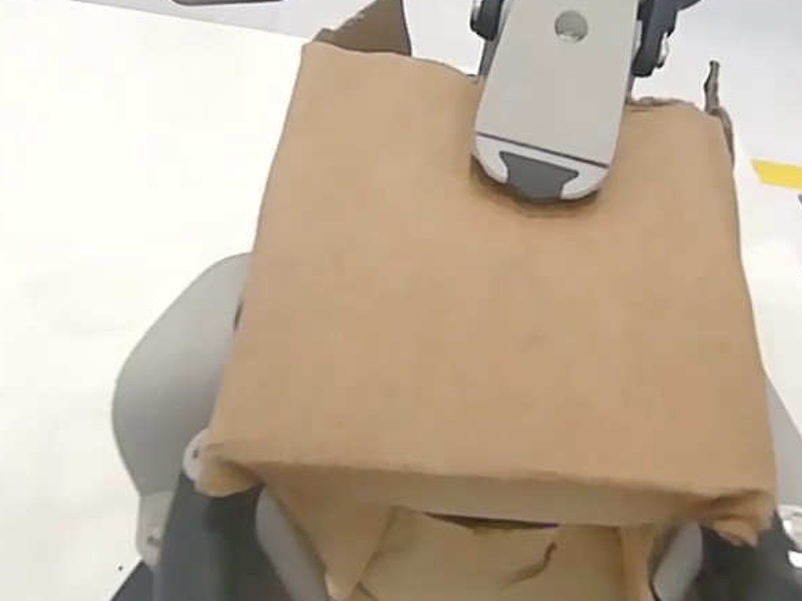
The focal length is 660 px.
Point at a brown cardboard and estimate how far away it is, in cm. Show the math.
Pixel: (450, 356)
Edge pixels: (250, 269), (765, 393)
Size in the image = √((765 − 250)² + (393 − 269)²) = 530 px
True size ≈ 7.2 cm
Depth = focal length × true size ÷ size in the image = 660 × 7.2 ÷ 530 = 9.0 cm
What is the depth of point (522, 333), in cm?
8.7
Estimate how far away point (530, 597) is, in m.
0.108
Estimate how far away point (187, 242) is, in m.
0.353
